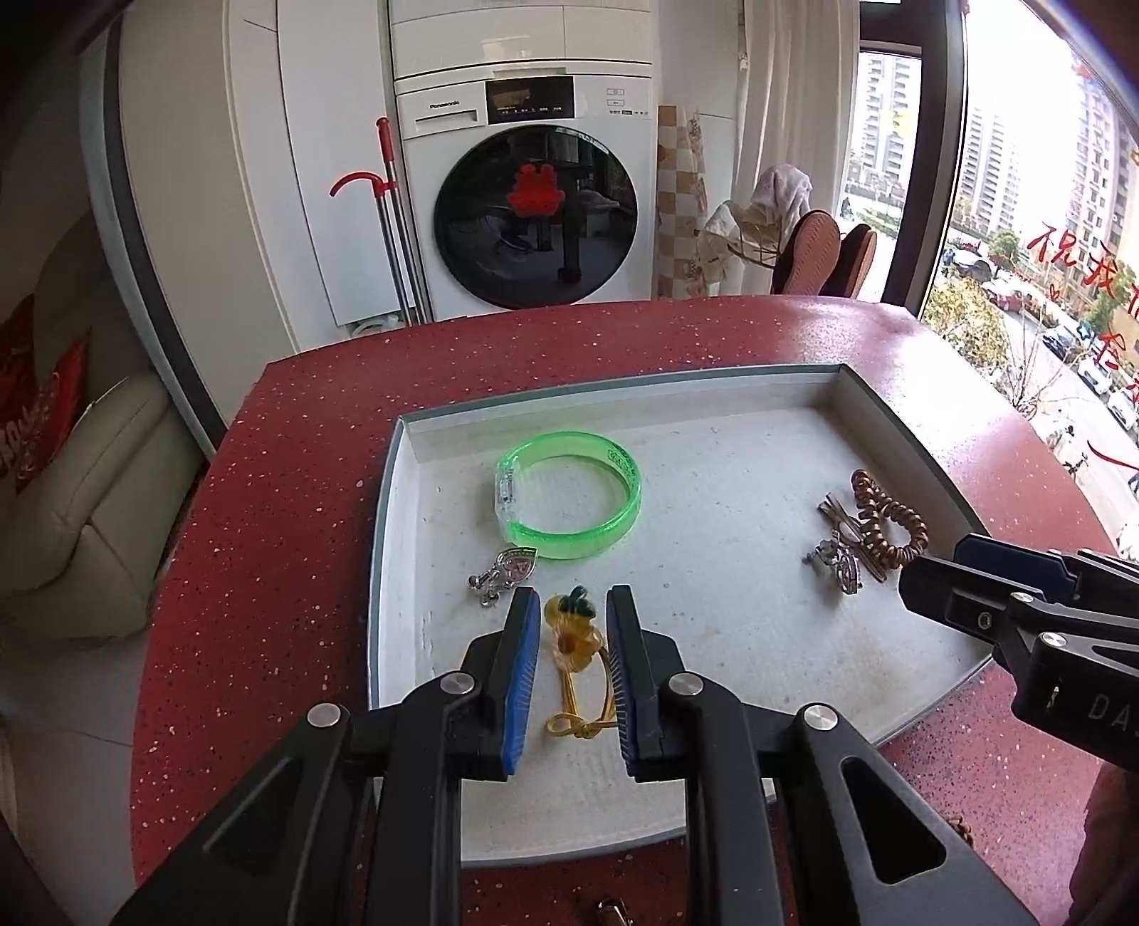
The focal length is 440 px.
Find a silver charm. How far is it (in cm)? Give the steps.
Position in the image: (512, 567)
Edges: (477, 593), (536, 549)
Size in pixels = sqrt((536 - 477)**2 + (593 - 549)**2) = 74 px
Real size ~ 3.3 cm
Depth = focal length * real size / size in pixels = 440 * 3.3 / 74 = 19.6 cm
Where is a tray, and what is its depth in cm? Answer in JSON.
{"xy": [737, 454], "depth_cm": 24.3}
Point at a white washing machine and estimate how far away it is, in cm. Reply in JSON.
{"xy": [532, 175], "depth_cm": 82.6}
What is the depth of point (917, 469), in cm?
20.3
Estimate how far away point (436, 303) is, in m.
1.03
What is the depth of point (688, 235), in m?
1.07
